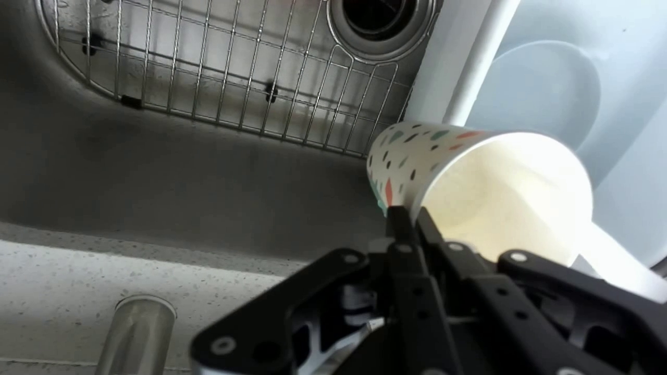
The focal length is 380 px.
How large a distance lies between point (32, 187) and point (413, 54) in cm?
39.8

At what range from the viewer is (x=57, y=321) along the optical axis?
296 millimetres

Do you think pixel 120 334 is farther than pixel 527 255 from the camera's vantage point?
Yes

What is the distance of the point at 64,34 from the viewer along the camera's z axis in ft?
1.27

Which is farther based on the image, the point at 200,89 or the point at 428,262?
the point at 200,89

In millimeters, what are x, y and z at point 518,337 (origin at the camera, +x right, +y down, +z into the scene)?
(37, 31, 78)

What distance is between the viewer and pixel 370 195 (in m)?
0.47

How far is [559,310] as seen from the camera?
10.7cm

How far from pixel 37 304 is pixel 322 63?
355mm

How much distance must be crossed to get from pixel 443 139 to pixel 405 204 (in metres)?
0.04

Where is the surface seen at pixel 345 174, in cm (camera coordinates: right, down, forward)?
(1.1, -1.8, 49.3)

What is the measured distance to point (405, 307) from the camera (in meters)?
0.09

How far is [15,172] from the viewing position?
0.30 metres

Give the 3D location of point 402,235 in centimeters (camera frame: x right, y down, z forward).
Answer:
(2.4, 1.7, 13.8)

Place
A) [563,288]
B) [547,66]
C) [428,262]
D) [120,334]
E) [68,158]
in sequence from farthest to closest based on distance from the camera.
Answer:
[547,66]
[68,158]
[120,334]
[428,262]
[563,288]

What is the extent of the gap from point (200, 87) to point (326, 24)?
161 millimetres

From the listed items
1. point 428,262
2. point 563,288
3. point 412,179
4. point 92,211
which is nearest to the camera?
point 563,288

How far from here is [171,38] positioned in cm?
41.2

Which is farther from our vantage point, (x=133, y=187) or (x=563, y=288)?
(x=133, y=187)

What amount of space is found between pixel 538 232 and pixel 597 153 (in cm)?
36.7

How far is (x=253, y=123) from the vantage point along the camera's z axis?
0.47 meters

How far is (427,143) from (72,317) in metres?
0.30

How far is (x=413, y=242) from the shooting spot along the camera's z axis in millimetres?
130
